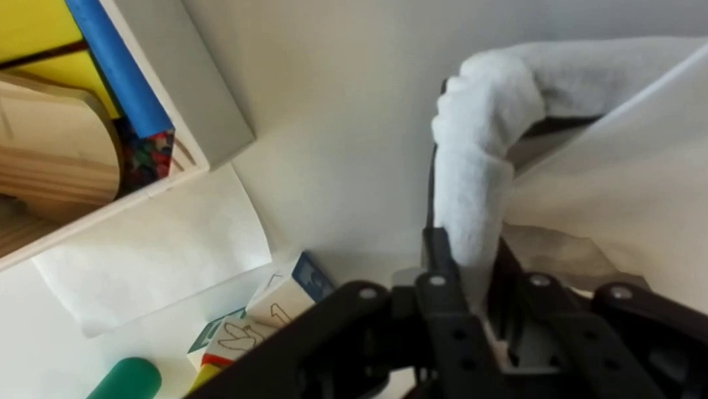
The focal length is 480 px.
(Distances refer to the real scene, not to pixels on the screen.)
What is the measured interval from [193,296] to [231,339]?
0.060 m

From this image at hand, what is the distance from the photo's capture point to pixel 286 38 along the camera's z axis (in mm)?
223

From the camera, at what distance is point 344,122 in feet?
0.762

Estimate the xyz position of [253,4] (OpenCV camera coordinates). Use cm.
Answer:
(-4.5, -8.7, 22.1)

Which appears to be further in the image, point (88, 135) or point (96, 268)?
point (96, 268)

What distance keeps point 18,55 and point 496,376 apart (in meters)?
0.227

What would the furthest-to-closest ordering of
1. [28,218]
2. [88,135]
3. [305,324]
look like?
[28,218] > [88,135] > [305,324]

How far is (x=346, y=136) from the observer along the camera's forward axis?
0.234m

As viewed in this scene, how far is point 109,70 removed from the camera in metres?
0.203

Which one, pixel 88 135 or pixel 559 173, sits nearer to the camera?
pixel 559 173

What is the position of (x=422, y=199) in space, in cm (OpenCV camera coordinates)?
(3.4, 0.0, 24.0)

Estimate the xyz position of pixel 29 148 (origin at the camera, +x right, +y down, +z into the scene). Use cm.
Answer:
(-14.4, -2.2, 22.1)

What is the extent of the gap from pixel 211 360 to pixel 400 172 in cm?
12.0

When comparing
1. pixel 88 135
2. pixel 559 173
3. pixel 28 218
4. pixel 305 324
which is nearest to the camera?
pixel 305 324

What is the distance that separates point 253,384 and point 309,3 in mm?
177

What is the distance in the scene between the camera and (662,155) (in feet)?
0.532

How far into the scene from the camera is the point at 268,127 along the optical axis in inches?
9.28

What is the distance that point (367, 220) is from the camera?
24.5 cm

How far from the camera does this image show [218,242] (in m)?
0.253

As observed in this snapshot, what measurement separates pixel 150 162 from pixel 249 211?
0.052 metres

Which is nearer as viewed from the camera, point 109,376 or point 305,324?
point 305,324

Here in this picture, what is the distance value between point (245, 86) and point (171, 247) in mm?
93

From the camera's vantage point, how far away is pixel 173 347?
275 mm
